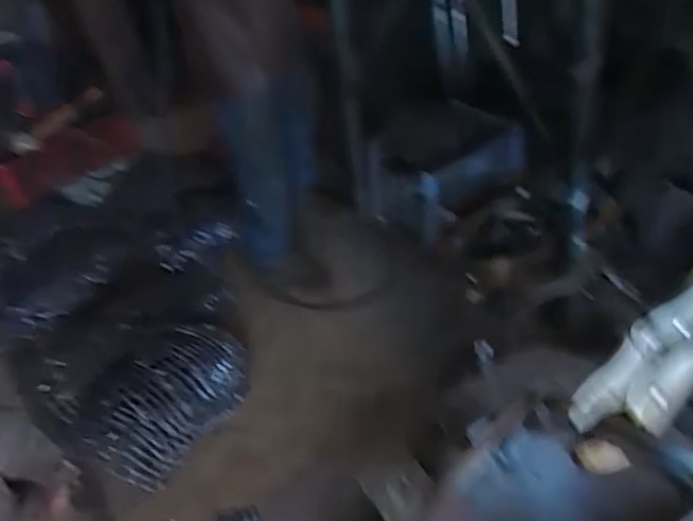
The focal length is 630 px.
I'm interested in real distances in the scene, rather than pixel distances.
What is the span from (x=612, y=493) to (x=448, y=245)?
4.906ft

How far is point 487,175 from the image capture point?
193.9 centimetres

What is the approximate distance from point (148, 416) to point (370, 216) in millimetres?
935

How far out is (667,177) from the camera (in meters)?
1.70

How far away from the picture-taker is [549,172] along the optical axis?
1824 mm

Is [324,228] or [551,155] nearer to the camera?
[551,155]

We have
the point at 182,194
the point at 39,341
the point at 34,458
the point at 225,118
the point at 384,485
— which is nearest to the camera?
the point at 384,485

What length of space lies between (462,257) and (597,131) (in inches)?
19.52

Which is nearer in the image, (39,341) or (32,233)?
(39,341)

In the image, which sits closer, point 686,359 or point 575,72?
point 686,359

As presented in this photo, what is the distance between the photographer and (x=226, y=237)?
6.338 feet

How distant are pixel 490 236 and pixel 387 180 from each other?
0.44 meters

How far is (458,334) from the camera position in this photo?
164.5 centimetres

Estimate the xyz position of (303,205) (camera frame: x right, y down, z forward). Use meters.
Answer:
(-0.137, -0.178, 2.049)

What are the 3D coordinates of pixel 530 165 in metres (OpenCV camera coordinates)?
(0.548, -0.284, 1.842)

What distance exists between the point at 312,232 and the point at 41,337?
2.714 feet

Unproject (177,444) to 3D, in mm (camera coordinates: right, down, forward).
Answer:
(-368, 402, 1399)

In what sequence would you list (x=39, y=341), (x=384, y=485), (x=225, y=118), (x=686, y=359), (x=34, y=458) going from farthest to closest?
(x=225, y=118)
(x=39, y=341)
(x=34, y=458)
(x=384, y=485)
(x=686, y=359)

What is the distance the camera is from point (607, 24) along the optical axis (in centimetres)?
151.5

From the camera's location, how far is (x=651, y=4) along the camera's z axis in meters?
1.50

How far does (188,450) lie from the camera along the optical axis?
1409mm

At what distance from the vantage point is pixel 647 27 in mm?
1580

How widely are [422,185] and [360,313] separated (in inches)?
17.87
